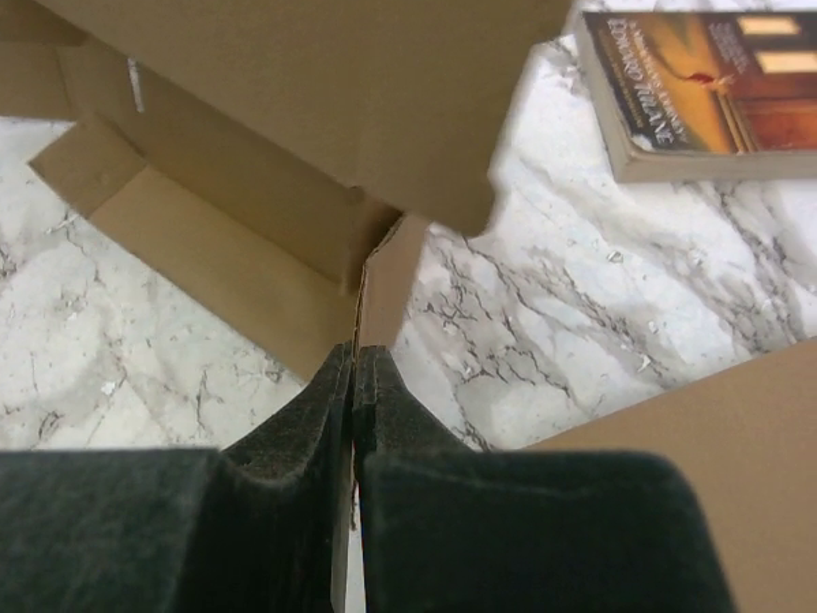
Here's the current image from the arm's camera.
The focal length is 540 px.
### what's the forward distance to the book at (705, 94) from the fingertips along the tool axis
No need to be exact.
~20 centimeters.

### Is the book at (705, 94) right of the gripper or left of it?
Right.

